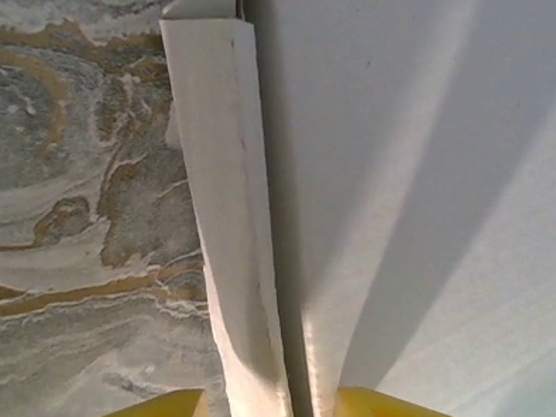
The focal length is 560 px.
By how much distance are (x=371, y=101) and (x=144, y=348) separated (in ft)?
0.204

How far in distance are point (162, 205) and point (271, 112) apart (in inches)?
1.29

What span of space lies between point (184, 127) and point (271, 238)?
2.6 centimetres

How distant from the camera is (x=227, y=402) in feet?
0.397

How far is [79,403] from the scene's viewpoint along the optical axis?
3.94 inches

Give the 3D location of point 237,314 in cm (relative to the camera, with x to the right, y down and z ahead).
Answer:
(-0.7, 1.8, 9.6)

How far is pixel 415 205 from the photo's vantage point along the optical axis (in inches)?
3.82

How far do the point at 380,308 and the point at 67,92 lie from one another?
0.064m

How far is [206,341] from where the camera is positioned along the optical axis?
114mm

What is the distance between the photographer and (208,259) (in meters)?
0.103

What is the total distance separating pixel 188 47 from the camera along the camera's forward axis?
0.274ft

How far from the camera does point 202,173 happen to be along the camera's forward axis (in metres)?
0.094

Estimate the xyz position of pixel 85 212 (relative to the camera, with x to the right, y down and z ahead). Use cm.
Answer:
(-3.2, 0.1, 9.2)

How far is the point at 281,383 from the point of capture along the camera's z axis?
9.3 centimetres

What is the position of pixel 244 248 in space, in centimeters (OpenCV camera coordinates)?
(-0.5, 0.6, 8.7)

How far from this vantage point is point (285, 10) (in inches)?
2.89

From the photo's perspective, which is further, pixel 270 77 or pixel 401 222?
pixel 401 222

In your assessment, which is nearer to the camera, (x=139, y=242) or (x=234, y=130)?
(x=234, y=130)

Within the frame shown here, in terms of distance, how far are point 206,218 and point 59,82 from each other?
3.3 cm
